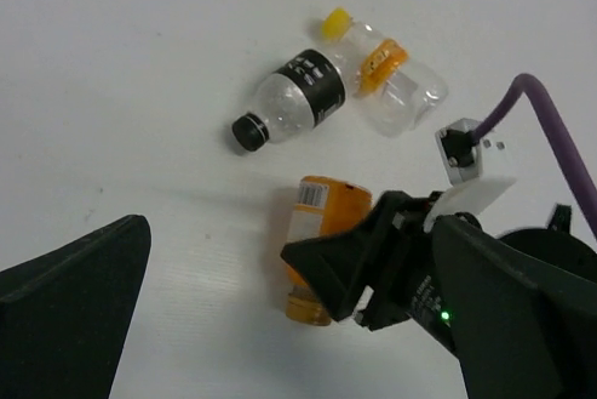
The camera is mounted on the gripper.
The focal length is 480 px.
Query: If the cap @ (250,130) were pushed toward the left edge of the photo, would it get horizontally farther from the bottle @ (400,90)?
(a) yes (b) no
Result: a
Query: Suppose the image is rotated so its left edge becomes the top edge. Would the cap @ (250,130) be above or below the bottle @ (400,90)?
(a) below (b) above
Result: b
